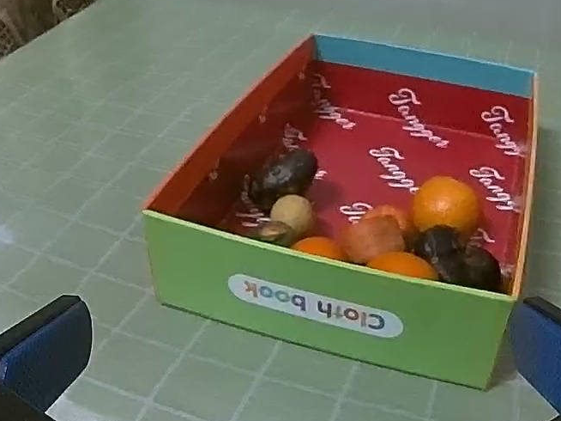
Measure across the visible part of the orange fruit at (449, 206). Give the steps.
Actual span ≈ 3.8 cm
Edge pixels: (413, 199), (481, 213)
Span in pixels = √((481 − 413)² + (213 − 199)²) = 69 px
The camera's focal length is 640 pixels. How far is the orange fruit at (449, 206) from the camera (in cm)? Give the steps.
Distance = focal length × actual span / span in pixels = 640 × 3.8 / 69 = 35.2 cm
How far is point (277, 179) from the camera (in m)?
0.356
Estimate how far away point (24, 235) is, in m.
0.350
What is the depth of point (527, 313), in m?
0.127
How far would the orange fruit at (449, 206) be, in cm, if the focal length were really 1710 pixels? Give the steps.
Distance = focal length × actual span / span in pixels = 1710 × 3.8 / 69 = 94.2 cm
